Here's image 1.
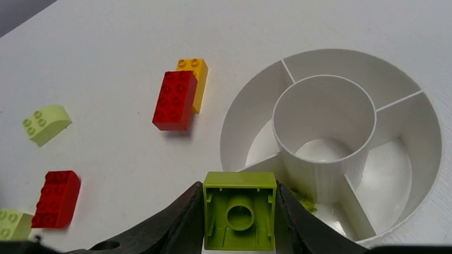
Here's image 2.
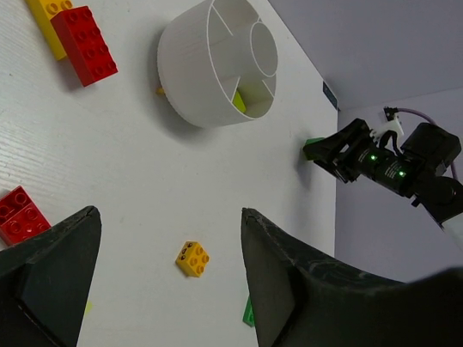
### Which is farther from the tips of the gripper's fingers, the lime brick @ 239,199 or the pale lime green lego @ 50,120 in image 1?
the pale lime green lego

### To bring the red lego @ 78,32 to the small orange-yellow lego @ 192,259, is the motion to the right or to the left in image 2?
right

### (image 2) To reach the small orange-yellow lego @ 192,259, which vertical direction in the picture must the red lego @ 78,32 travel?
down

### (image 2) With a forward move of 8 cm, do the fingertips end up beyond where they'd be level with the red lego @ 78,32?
no

